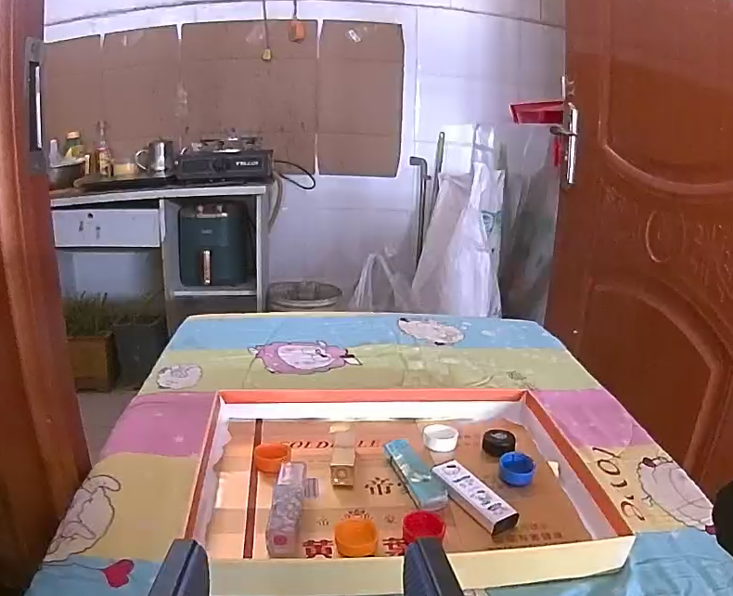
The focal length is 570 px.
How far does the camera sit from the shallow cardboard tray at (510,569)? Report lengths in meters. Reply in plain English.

It's 0.32 metres away.

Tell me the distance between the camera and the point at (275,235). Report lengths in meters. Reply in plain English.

The point at (275,235) sits about 2.29 metres away.

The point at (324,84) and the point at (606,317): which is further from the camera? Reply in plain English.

It would be the point at (324,84).

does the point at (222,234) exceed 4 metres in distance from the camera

no

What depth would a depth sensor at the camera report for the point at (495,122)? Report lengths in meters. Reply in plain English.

About 2.33 metres from the camera.

